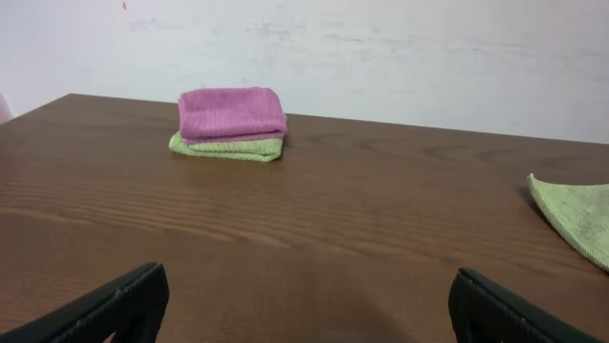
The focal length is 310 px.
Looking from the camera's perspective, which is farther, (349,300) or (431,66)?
(431,66)

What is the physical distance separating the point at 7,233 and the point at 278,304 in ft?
0.963

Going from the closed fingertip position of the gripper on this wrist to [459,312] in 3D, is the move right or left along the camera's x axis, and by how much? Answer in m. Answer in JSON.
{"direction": "right", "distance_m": 0.046}

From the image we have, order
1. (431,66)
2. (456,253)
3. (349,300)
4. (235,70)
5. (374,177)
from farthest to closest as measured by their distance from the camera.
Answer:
(235,70) > (431,66) > (374,177) > (456,253) > (349,300)

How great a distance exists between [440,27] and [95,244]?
2.007 ft

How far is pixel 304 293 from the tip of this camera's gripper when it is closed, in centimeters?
19.9

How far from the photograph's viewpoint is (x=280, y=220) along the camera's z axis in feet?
1.180

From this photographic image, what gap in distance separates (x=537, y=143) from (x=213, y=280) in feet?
2.038

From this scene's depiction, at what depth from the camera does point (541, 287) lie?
30.0cm

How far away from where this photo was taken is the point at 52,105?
1.955 feet

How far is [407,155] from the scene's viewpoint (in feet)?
1.664

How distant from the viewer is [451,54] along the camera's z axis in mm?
571

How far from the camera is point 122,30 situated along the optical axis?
603mm

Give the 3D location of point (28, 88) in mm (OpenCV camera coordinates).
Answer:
(-623, -187, 684)

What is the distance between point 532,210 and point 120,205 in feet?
1.708

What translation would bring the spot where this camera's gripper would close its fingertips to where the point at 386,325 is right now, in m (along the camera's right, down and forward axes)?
(0.068, 0.095, 0.163)

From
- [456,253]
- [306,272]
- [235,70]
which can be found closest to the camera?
[306,272]

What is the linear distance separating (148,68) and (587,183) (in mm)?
810

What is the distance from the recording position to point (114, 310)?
0.234 feet

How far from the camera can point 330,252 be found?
32.3 centimetres

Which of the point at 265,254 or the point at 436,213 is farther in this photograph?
the point at 436,213

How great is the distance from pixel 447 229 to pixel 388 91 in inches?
13.41

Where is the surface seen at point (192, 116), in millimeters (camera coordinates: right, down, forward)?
(-170, -82, 460)

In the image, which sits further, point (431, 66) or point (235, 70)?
point (235, 70)

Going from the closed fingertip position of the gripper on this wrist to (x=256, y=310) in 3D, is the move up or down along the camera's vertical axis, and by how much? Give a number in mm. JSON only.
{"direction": "down", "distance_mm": 84}

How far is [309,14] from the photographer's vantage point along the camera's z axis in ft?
1.848

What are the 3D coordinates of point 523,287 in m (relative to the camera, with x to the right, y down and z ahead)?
(0.212, 0.112, 0.298)
